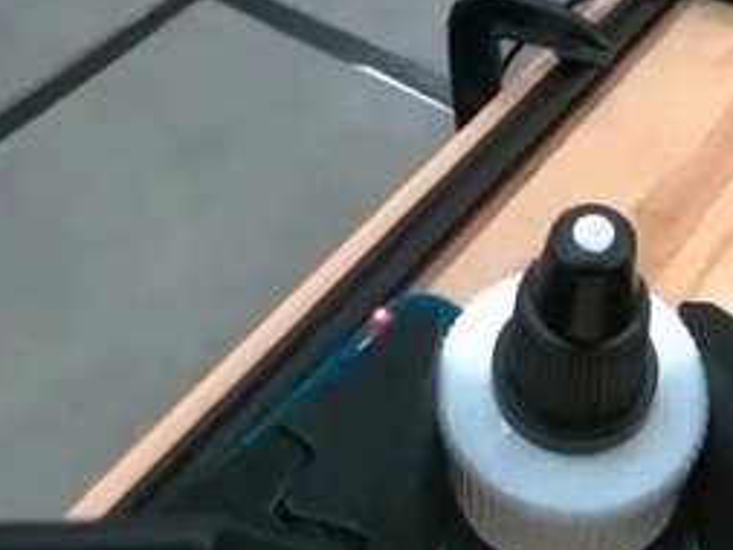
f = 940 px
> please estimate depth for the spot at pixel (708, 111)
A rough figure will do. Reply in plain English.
From the look of it, the spot at pixel (708, 111) is 500 mm from the camera.
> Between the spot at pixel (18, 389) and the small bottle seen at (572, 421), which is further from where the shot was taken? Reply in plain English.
Of the small bottle seen at (572, 421) and the spot at pixel (18, 389), the one farther from the camera is the spot at pixel (18, 389).
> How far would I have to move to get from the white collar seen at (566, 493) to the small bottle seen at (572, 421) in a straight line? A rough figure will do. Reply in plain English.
From the white collar seen at (566, 493) to the small bottle seen at (572, 421) it is 7 mm.
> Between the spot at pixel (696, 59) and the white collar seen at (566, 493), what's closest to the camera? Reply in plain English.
The spot at pixel (696, 59) and the white collar seen at (566, 493) differ in depth, and the closer of them is the white collar seen at (566, 493).
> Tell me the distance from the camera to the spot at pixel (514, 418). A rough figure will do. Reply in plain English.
The picture puts the spot at pixel (514, 418) at a depth of 86 mm.
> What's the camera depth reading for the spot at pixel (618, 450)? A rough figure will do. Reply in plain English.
In this image, the depth of the spot at pixel (618, 450) is roughly 85 mm.
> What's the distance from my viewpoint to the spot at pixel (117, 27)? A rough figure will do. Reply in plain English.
The distance between the camera and the spot at pixel (117, 27) comes out to 2067 mm.
